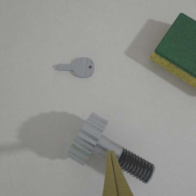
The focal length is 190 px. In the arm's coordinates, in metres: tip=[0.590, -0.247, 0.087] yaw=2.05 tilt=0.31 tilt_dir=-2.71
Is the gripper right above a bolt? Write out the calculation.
Bolt: at (104, 144)
Where the gripper would land: (108, 152)
Error right in the picture ≈ -0.004 m
Error up in the picture ≈ 0.008 m
Picture right, in the arm's axes = (cos(yaw), sin(yaw)) = (cos(2.05), sin(2.05)) = (-0.461, 0.887)
Picture up, in the arm's axes = (-sin(yaw), cos(yaw)) = (-0.887, -0.461)
Move = error right · picture right + error up · picture up = -0.004 · (-0.461, 0.887) + 0.008 · (-0.887, -0.461) = (-0.005, -0.007) m
Target = tip + move = (0.590, -0.247) + (-0.005, -0.007) = (0.585, -0.254) m
Length of the move = √((-0.005)² + (-0.007)²) = 0.009 m
Lined up (within 0.02 m)? 0.009 < 0.02, so yes
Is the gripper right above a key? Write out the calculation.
Key: at (79, 67)
Where the gripper would land: (108, 152)
Error right in the picture ≈ -0.033 m
Error up in the picture ≈ 0.094 m
Picture right, in the arm's axes = (cos(yaw), sin(yaw)) = (cos(2.05), sin(2.05)) = (-0.461, 0.887)
Picture up, in the arm's axes = (-sin(yaw), cos(yaw)) = (-0.887, -0.461)
Move = error right · picture right + error up · picture up = -0.033 · (-0.461, 0.887) + 0.094 · (-0.887, -0.461) = (-0.068, -0.073) m
Target = tip + move = (0.590, -0.247) + (-0.068, -0.073) = (0.522, -0.320) m
Length of the move = √((-0.068)² + (-0.073)²) = 0.100 m
Lined up (within 0.02 m)? 0.100 ≥ 0.02, so no
